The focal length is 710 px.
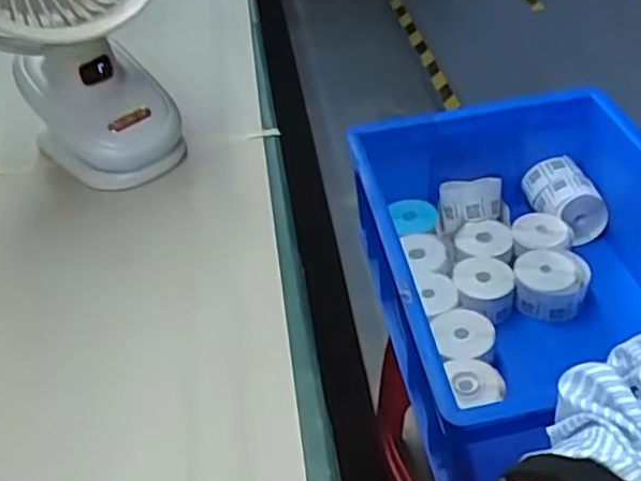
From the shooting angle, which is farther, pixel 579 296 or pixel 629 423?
pixel 579 296

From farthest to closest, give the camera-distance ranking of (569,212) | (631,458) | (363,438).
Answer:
(363,438)
(569,212)
(631,458)

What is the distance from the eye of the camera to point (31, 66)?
0.53m

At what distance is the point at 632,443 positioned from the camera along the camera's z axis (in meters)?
0.30

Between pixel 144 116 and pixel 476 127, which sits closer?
pixel 144 116

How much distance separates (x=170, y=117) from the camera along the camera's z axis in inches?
21.43

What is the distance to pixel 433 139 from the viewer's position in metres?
0.80

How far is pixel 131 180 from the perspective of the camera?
1.756 ft

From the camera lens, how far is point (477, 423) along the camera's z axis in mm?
499

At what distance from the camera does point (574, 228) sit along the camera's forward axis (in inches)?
31.78

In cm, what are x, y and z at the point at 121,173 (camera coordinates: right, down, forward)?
(-14.4, -4.9, 53.0)

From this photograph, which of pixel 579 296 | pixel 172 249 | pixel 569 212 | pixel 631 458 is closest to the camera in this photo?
pixel 631 458

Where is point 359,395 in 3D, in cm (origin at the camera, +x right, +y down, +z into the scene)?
(7.5, 29.6, 134.1)

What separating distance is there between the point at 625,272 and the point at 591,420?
487 millimetres

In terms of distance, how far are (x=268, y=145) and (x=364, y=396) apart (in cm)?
86.9

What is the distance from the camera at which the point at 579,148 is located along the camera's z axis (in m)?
0.82

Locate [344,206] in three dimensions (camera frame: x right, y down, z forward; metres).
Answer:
(0.059, -0.082, 1.720)

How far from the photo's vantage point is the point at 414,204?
84.3cm

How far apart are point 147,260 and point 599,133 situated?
1.828 ft

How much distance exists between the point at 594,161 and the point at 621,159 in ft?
0.10

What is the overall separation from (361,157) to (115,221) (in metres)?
0.29

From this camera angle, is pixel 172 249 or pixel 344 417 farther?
pixel 344 417

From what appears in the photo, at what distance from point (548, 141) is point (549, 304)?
214mm
